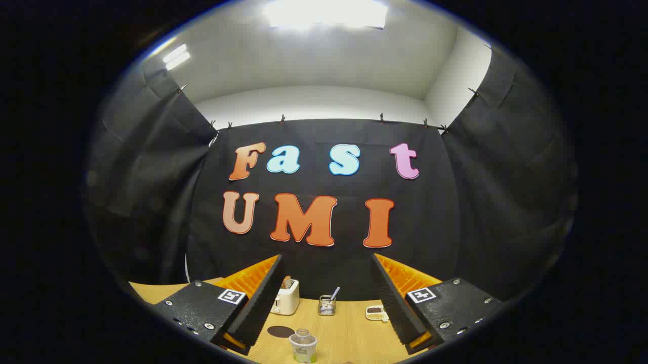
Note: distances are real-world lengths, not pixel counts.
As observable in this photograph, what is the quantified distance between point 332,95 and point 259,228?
6.730 feet

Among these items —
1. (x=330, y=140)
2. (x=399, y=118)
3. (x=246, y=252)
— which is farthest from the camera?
(x=399, y=118)

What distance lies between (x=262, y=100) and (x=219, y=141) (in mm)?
1175

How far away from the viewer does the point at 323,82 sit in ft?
6.460

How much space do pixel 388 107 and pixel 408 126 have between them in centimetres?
93.4

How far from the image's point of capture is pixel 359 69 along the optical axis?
5.561 feet

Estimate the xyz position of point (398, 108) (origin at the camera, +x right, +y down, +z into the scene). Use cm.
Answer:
(92.5, -121.6, 181.7)

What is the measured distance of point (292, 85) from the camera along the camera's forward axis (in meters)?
2.005

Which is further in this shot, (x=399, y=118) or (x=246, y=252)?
(x=399, y=118)

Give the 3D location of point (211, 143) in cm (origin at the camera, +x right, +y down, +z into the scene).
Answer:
(-112.4, -49.8, 125.2)

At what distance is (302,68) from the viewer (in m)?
1.716

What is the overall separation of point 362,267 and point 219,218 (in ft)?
3.071

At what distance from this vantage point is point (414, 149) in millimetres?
1025

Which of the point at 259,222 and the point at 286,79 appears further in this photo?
the point at 286,79

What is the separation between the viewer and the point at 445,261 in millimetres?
683

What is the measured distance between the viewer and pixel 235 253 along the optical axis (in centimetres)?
82.1

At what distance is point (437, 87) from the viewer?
1.560 metres

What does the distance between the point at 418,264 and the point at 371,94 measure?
234.0 cm

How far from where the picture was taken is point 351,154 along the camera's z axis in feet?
3.362

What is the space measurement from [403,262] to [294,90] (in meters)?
2.609

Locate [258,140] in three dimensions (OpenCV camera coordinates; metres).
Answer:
(-0.550, -0.436, 1.178)

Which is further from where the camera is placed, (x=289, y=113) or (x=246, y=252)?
(x=289, y=113)

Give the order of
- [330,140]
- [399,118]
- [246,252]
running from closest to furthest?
[246,252], [330,140], [399,118]
